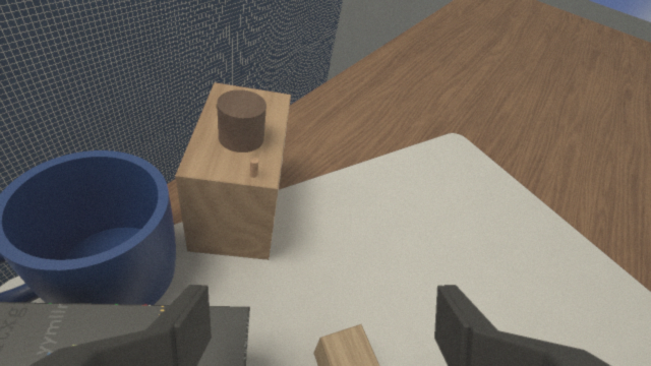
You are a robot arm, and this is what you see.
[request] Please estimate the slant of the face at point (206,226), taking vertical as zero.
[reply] 0 degrees.
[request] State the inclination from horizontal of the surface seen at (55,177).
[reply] 90 degrees.
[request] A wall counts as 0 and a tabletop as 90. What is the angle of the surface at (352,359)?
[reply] 90 degrees.
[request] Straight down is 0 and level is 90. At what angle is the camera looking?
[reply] 45 degrees.
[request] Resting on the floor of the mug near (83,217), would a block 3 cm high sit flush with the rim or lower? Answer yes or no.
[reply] Yes.
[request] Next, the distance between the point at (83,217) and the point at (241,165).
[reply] 10 cm.
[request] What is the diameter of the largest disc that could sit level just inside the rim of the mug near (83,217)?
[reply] 6 cm.
